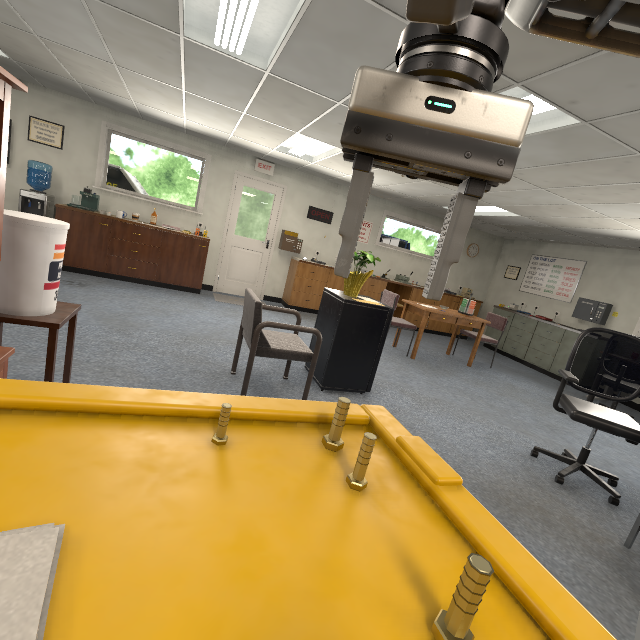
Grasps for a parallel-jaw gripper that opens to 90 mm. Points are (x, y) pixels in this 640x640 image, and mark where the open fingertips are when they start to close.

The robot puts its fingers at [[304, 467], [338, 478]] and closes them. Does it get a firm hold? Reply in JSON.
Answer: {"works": false, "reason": "misses"}

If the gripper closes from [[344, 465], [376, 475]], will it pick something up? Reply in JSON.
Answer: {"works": true}

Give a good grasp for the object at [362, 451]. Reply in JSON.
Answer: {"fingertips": [[335, 465], [384, 471]]}

